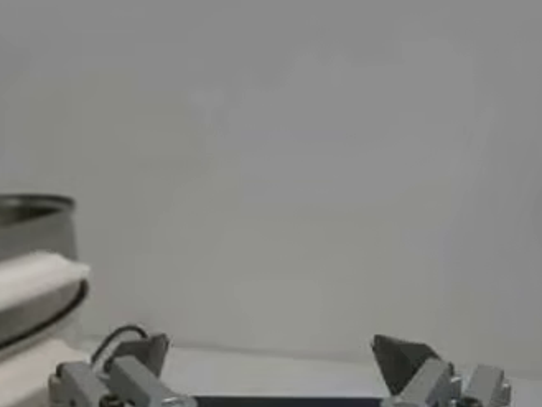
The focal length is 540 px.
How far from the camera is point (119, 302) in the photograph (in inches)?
27.70

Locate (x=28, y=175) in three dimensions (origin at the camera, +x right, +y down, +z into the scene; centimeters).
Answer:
(-33.0, -3.8, 71.8)

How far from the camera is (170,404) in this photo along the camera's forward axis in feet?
0.485

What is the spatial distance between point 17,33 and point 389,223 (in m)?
0.526

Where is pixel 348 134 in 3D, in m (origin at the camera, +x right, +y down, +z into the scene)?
(0.081, -0.073, 0.577)

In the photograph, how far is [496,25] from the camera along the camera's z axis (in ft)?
1.703

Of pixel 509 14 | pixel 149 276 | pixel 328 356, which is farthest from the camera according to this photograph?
pixel 149 276

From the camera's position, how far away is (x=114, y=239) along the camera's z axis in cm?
69.1

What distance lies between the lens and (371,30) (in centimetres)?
55.4

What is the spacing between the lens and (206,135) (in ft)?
2.064

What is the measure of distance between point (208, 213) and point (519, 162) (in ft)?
1.108

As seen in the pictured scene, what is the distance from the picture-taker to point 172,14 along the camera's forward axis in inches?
24.46

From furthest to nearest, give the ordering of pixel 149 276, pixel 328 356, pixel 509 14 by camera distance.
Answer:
pixel 149 276, pixel 328 356, pixel 509 14

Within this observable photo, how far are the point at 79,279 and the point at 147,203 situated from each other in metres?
0.336

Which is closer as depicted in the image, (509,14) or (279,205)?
(509,14)

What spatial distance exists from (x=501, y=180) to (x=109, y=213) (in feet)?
1.508

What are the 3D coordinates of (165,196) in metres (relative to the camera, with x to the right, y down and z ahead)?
(-0.130, -0.008, 0.658)

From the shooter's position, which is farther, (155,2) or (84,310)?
(84,310)

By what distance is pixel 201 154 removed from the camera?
63.5 cm

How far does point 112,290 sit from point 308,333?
0.876 feet

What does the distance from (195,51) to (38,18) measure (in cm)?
22.5

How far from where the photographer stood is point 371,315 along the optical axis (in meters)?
0.601

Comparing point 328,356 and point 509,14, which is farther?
point 328,356
